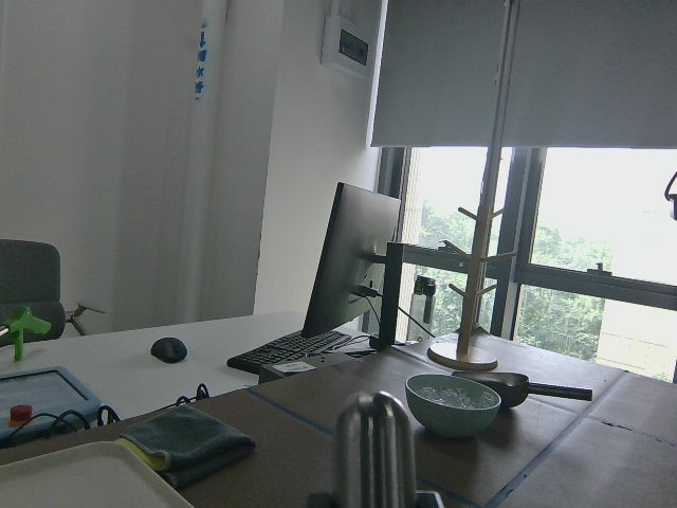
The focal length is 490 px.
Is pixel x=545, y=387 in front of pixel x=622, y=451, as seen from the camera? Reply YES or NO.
NO
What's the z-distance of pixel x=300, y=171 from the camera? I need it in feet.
Estimated at 8.4 ft.
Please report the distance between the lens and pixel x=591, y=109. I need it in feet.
7.4 ft, roughly.
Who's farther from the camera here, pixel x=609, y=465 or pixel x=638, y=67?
Pixel x=638, y=67, I'd say.
